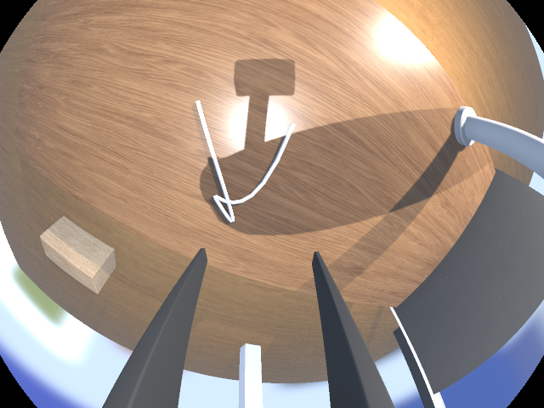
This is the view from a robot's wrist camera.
Which is at less depth: the spot at pixel (463, 150) or the spot at pixel (429, 336)?
=> The spot at pixel (463, 150)
Does the gap between the lens and the spot at pixel (258, 161) exceed 10 cm? (yes/no)
=> Yes
If I'm looking through this camera, how far away is the spot at pixel (195, 329)? Round it.
=> 170 cm
i need the depth for the spot at pixel (310, 233)
Round it.
=> 34 cm
